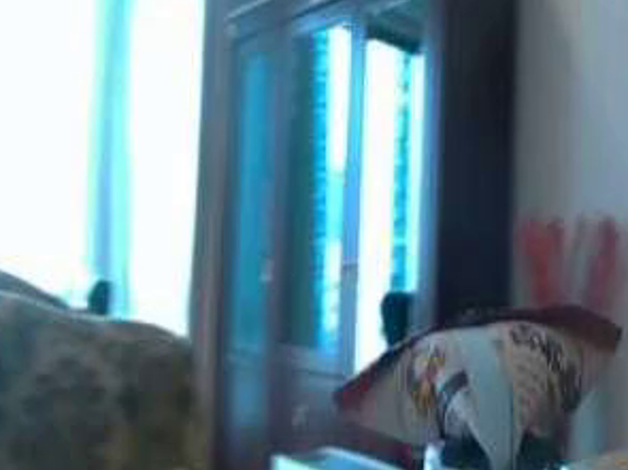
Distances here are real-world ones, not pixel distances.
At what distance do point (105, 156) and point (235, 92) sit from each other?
63.3 cm

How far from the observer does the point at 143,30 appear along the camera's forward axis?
353.6 cm

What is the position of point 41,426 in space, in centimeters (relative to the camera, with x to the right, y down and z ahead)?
(-48.6, 26.3, 138.9)

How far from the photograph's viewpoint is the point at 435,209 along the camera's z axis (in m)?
2.291

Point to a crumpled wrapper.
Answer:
(552, 366)

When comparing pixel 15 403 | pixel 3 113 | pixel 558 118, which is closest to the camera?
pixel 15 403

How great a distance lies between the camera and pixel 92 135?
3.418 metres

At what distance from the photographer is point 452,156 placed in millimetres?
2337

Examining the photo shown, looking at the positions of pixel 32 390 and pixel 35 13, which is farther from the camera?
pixel 35 13

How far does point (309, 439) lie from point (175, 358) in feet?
4.196

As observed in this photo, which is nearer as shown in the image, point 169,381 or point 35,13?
point 169,381

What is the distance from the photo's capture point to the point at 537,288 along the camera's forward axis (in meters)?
2.122

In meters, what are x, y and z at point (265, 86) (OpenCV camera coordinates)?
(-0.208, -0.519, 3.319)

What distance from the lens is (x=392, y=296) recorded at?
2466mm

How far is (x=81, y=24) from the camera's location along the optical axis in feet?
11.297

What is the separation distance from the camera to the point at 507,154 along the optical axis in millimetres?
2498

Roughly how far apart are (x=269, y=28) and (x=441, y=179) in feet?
4.309

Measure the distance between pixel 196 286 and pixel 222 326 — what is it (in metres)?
0.241
